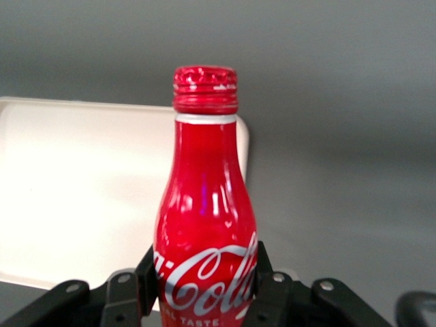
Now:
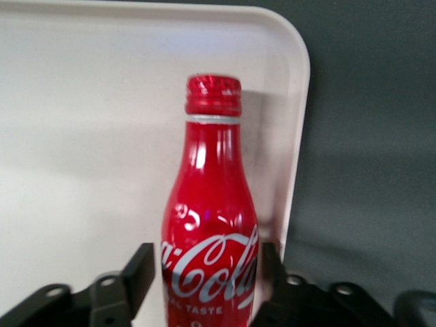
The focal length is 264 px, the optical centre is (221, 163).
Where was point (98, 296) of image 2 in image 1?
on the gripper
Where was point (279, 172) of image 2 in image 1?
hidden
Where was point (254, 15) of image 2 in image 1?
hidden
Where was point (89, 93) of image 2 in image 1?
[142, 147]
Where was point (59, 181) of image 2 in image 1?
[124, 193]
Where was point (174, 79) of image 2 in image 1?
hidden
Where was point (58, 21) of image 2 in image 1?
[128, 112]
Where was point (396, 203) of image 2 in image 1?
[296, 201]
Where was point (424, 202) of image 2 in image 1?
[310, 201]
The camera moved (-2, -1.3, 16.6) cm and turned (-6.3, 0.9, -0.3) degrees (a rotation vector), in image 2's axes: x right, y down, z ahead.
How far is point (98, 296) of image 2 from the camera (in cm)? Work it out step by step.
Match in image 1: it moves with the camera, so can't triangulate
Depth by eye ≈ 9.4 cm
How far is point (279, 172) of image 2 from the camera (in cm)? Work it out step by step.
Match in image 1: hidden, so can't triangulate
Depth by eye ≈ 16.7 cm
